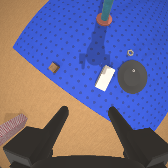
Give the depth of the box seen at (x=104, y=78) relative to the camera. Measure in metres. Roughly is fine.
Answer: About 0.42 metres.
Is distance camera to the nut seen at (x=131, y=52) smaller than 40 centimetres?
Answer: No.
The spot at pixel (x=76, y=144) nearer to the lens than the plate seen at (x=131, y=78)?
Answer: No.
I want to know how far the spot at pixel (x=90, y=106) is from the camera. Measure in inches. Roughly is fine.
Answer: About 20 inches.
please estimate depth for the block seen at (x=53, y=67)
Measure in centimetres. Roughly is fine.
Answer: About 48 centimetres.
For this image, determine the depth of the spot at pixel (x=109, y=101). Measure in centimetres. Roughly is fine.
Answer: About 51 centimetres.
